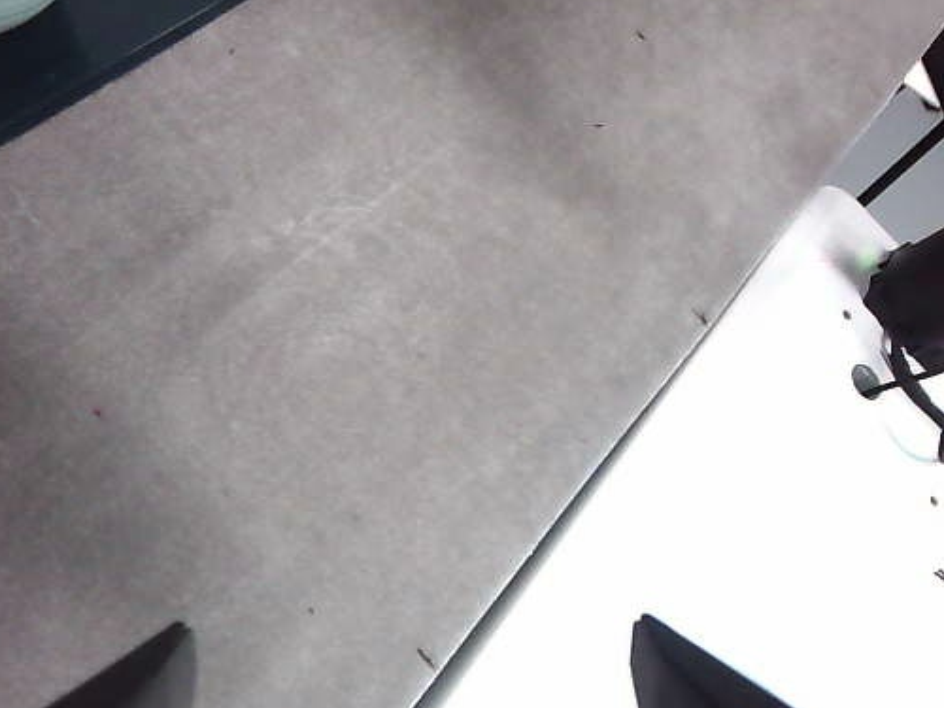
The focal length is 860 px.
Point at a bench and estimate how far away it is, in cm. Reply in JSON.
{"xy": [367, 323], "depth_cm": 33.3}
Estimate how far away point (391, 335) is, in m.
0.336
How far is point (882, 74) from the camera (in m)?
0.541
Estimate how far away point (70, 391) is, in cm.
27.9
